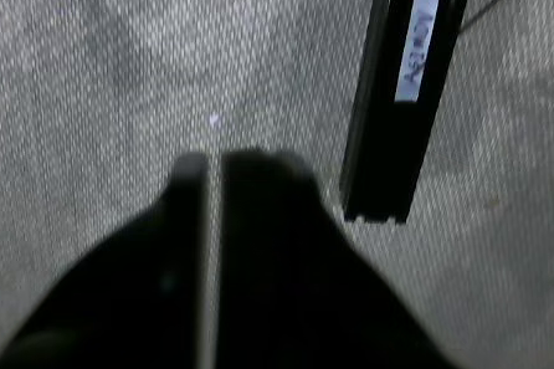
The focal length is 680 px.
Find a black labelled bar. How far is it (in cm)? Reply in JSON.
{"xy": [422, 42], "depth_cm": 59.2}
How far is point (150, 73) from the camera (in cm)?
65.0
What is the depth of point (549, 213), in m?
0.73
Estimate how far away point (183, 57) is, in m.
0.64
